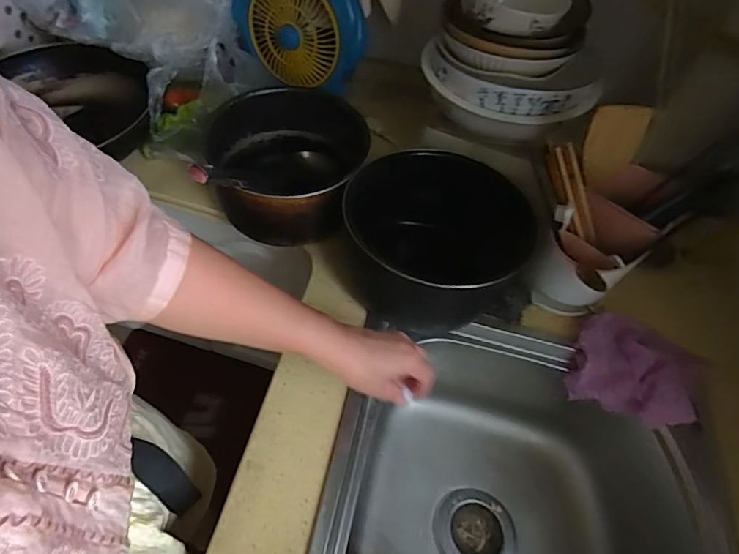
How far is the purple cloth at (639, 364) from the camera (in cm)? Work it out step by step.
Edge pixels: (569, 368), (697, 414)
Physical size ≈ 17.3 cm
Size in the image = sqrt((697 - 569)^2 + (414 - 368)^2) = 136 px
Focal length ≈ 460 px
Depth = focal length * physical size / size in the image = 460 * 17.3 / 136 = 58.5 cm
